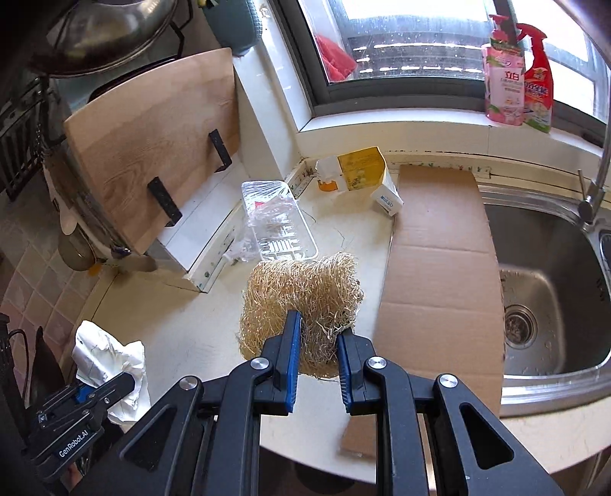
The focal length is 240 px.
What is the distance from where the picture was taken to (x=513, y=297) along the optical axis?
44.7 cm

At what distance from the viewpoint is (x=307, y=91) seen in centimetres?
54.6

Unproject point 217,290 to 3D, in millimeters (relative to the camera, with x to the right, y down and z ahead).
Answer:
(-181, 58, 430)

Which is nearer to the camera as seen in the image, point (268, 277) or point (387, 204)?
point (268, 277)

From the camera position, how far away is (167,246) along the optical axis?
14.98 inches

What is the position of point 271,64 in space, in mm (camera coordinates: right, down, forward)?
(-95, -471, 419)

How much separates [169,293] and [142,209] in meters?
0.241

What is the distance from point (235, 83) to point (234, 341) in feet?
1.659

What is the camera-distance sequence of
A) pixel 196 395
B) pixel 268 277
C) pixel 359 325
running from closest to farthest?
pixel 196 395 → pixel 268 277 → pixel 359 325

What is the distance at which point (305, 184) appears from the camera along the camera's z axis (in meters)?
0.583

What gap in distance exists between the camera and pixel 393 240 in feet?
1.239

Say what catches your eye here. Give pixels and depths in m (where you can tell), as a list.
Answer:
- pink refill pouch (503, 82)
- steel sink (550, 290)
- yellow carton (363, 168): 0.459 m
- clear plastic tray (277, 221)
- cream kitchen counter (183, 305): 0.432 m
- red spray bottle (537, 76)

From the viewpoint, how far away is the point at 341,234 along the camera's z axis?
43.1 centimetres

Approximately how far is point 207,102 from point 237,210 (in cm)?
25.6

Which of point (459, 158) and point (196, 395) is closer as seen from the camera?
point (196, 395)

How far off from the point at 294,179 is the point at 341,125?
0.579 ft

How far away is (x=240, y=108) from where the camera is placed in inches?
16.38

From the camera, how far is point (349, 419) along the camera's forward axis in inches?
9.00
